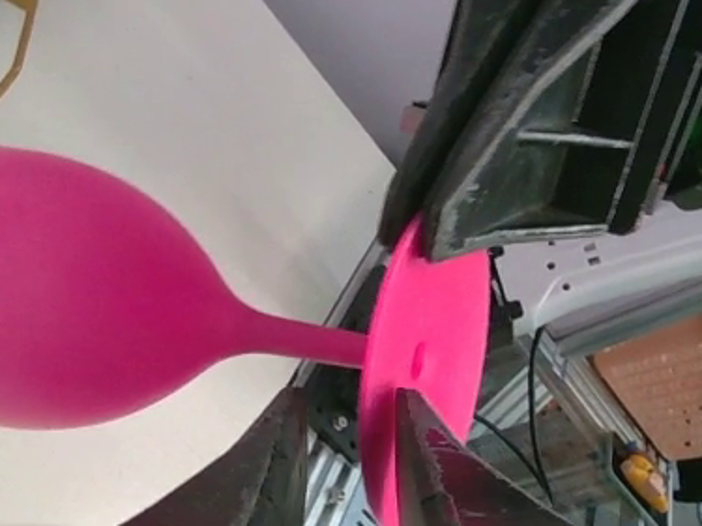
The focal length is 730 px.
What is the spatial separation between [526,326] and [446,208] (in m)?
0.398

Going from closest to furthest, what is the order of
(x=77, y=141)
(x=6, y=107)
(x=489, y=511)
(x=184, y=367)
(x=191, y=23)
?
(x=489, y=511), (x=184, y=367), (x=6, y=107), (x=77, y=141), (x=191, y=23)

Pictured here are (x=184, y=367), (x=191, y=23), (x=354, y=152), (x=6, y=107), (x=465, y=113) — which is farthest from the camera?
(x=354, y=152)

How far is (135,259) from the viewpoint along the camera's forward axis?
18.0 cm

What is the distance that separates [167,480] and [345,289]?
0.864 feet

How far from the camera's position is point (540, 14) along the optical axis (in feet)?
0.519

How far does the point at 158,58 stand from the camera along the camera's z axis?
600mm

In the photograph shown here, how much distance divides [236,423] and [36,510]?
0.151 metres

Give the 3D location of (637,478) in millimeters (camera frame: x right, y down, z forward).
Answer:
(355, 267, 880)

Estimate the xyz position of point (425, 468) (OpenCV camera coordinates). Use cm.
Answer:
(1.0, 2.9, 9.9)

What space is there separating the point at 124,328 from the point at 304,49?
0.696 meters

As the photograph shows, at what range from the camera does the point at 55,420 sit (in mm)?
186

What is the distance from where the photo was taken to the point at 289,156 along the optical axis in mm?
675

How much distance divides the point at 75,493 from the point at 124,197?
0.869 ft

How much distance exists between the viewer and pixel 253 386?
0.524 metres

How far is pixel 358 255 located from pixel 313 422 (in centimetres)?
19.4

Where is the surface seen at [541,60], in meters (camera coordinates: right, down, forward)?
(0.039, -0.041, 0.152)

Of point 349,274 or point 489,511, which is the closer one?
point 489,511

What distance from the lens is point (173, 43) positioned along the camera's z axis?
62.2cm

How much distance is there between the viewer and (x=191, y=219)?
0.551 m

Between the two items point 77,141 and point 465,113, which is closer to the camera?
point 465,113

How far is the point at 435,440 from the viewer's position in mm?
110

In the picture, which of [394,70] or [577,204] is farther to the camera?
[394,70]
